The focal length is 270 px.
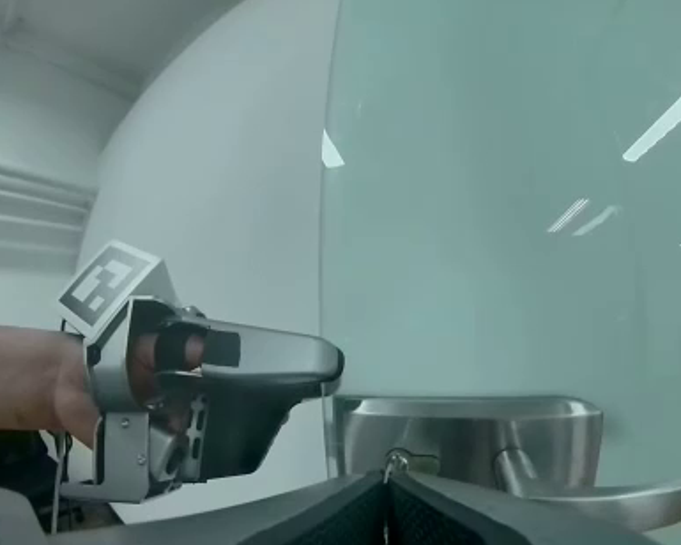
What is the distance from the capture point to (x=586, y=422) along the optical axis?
0.305 feet

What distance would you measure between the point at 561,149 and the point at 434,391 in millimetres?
190

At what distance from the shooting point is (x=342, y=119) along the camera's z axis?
0.225 meters

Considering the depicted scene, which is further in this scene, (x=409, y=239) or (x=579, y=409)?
(x=409, y=239)

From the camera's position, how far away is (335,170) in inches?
8.40

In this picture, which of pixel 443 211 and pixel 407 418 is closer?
pixel 407 418

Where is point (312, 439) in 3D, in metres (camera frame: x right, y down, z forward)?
(-0.025, 0.126, 0.179)

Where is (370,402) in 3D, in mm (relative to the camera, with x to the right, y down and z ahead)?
(17, 79, 149)

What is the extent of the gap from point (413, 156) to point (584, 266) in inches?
5.42

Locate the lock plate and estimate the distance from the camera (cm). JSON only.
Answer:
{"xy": [522, 430], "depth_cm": 10.5}

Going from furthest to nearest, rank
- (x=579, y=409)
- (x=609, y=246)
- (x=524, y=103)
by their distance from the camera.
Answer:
(x=524, y=103) > (x=609, y=246) > (x=579, y=409)

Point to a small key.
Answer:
(393,464)

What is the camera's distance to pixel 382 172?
196 mm

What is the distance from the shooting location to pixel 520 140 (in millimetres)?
161

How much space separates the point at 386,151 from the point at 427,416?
0.615ft

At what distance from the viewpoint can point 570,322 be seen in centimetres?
12.3

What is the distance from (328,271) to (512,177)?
14.2cm

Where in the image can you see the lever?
(621,499)

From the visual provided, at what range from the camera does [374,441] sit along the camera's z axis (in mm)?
138

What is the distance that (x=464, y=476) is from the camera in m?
0.110
